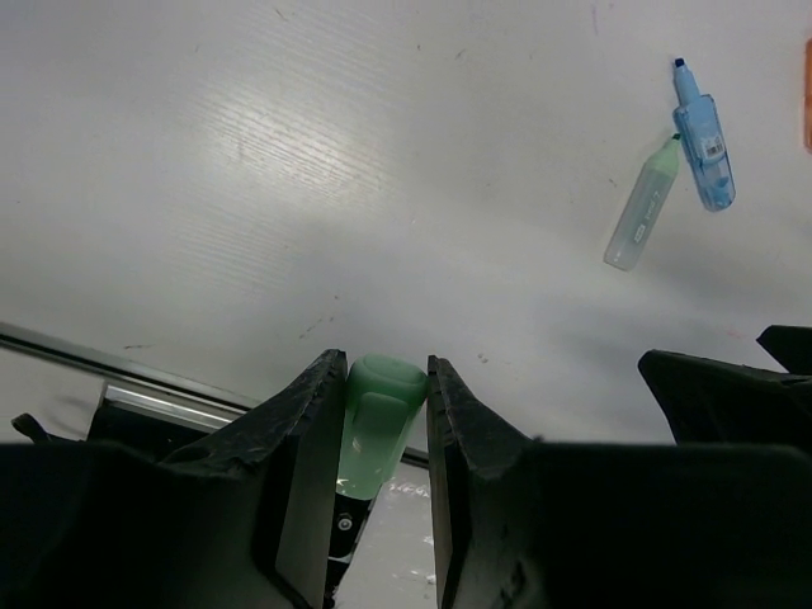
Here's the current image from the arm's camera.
Query: how wide the blue marker located at x=694, y=117 is? Give it in cm. Round it.
Result: 3 cm
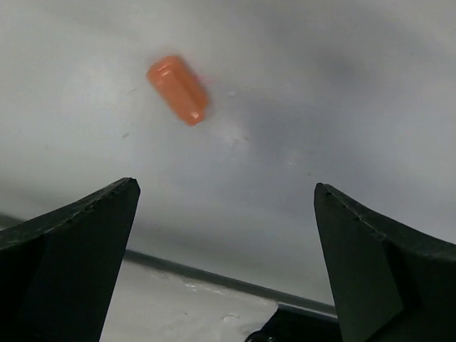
Query: how wide the orange marker located at x=169, y=74 is? Give it in cm. Round it.
Result: 3 cm
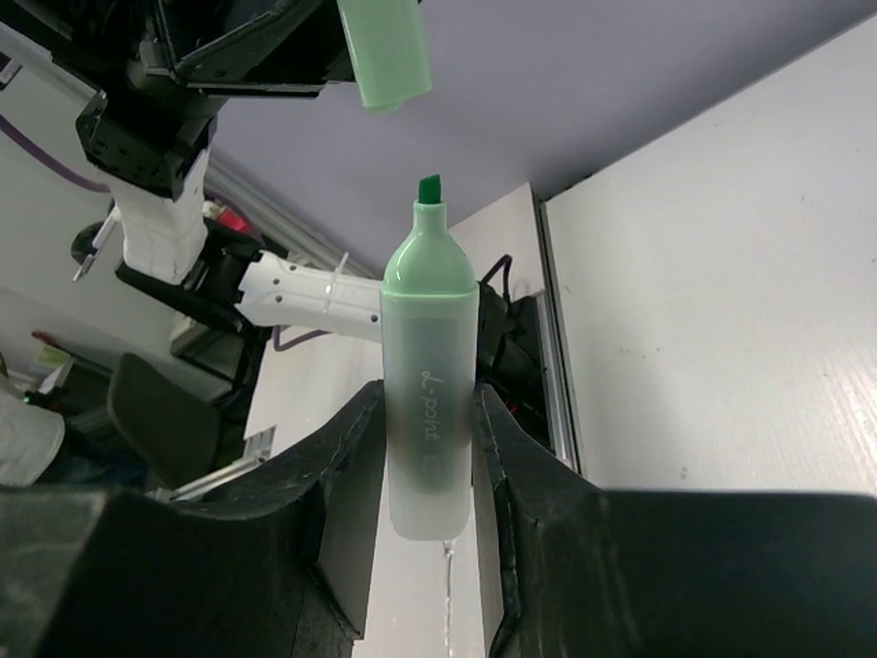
Query: how wide the pale green highlighter located at x=428, y=288 is? Give it in cm. Round it.
Result: 2 cm
